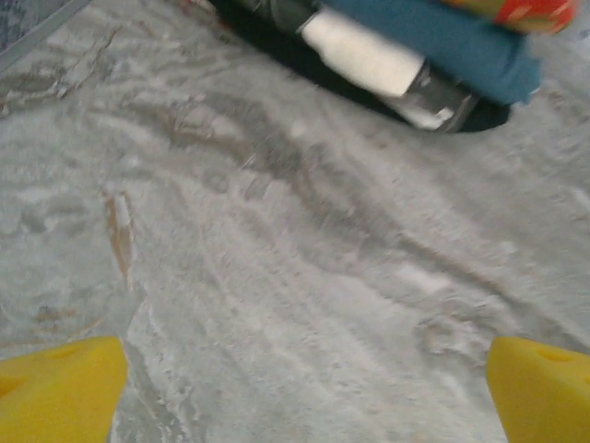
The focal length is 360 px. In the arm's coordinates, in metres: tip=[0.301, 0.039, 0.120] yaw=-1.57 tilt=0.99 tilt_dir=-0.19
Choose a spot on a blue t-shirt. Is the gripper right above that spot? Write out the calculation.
Blue t-shirt: at (452, 46)
Where the gripper would land: (249, 391)
Offset right in the picture ≈ 0.100 m
Offset up in the picture ≈ 0.189 m
Picture right, in the arm's axes = (cos(yaw), sin(yaw)) = (cos(-1.57), sin(-1.57)) = (0.001, -1.000)
Picture up, in the arm's axes = (-sin(yaw), cos(yaw)) = (1.000, 0.001)
Move = offset right · picture right + offset up · picture up = 0.100 · (0.001, -1.000) + 0.189 · (1.000, 0.001) = (0.189, -0.100) m
Goal = tip + move = (0.301, 0.039) + (0.189, -0.100) = (0.490, -0.061) m
Distance to move = √(0.189² + (-0.100)²) = 0.214 m
Lined up (within 0.02 m)? 0.214 ≥ 0.02, so no
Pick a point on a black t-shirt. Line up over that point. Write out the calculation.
Black t-shirt: at (277, 51)
Where the gripper would land: (249, 391)
Offset right in the picture ≈ 0.000 m
Offset up in the picture ≈ 0.232 m
Picture right, in the arm's axes = (cos(yaw), sin(yaw)) = (cos(-1.57), sin(-1.57)) = (0.001, -1.000)
Picture up, in the arm's axes = (-sin(yaw), cos(yaw)) = (1.000, 0.001)
Move = offset right · picture right + offset up · picture up = 0.000 · (0.001, -1.000) + 0.232 · (1.000, 0.001) = (0.232, 0.000) m
Goal = tip + move = (0.301, 0.039) + (0.232, 0.000) = (0.533, 0.039) m
Distance to move = √(0.232² + 0.000²) = 0.232 m
Already lined up (within 0.02 m)? 0.232 ≥ 0.02, so no
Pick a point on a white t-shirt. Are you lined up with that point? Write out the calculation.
White t-shirt: at (360, 51)
Where the gripper would land: (249, 391)
Offset right in the picture ≈ 0.051 m
Offset up in the picture ≈ 0.202 m
Picture right, in the arm's axes = (cos(yaw), sin(yaw)) = (cos(-1.57), sin(-1.57)) = (0.001, -1.000)
Picture up, in the arm's axes = (-sin(yaw), cos(yaw)) = (1.000, 0.001)
Move = offset right · picture right + offset up · picture up = 0.051 · (0.001, -1.000) + 0.202 · (1.000, 0.001) = (0.202, -0.051) m
Goal = tip + move = (0.301, 0.039) + (0.202, -0.051) = (0.503, -0.012) m
Distance to move = √(0.202² + (-0.051)²) = 0.208 m
Lined up (within 0.02 m)? 0.208 ≥ 0.02, so no
